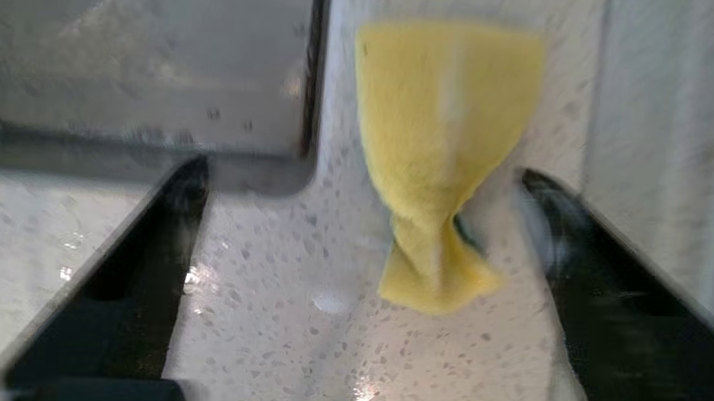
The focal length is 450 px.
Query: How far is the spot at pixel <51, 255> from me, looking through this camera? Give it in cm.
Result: 16.2 centimetres.
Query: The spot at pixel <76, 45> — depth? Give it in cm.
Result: Roughly 35.3 centimetres from the viewpoint.
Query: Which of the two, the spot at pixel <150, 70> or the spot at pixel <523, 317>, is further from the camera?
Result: It's the spot at pixel <150, 70>.
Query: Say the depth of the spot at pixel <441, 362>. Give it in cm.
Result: That's 17.9 centimetres.
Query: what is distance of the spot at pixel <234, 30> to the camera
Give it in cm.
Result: It's about 35.7 centimetres away.
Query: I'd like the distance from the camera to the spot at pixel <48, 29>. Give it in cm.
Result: Approximately 35.1 centimetres.
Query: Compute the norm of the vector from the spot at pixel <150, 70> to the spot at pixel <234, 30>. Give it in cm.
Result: Estimated: 7.8 centimetres.
